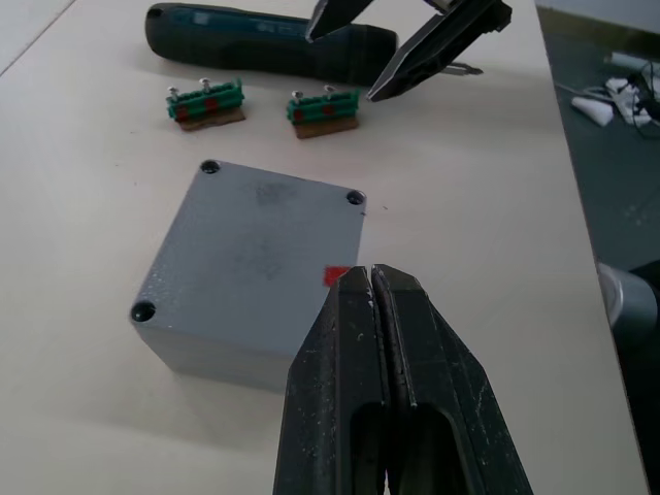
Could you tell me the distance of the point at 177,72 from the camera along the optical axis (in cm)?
26.4

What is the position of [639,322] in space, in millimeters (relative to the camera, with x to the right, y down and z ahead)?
(191, 47, 245)

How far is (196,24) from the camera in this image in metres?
0.247

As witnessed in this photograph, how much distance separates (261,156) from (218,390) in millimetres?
133

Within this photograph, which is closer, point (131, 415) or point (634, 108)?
point (131, 415)

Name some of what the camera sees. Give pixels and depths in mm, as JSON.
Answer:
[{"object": "lid", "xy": [263, 232], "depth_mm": 143}]

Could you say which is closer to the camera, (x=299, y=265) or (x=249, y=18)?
(x=299, y=265)

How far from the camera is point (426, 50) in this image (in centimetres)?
22.3

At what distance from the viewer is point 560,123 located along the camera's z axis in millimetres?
284

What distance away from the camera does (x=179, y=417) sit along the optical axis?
0.153 metres

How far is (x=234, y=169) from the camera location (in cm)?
15.8

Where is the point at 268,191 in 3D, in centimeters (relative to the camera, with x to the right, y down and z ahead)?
(-2.3, -2.1, 15.4)

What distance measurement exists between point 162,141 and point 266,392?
155 mm

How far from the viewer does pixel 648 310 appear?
248mm

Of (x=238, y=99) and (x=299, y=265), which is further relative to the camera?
(x=238, y=99)

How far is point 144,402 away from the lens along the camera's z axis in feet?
0.505

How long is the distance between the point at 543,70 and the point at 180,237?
0.317m
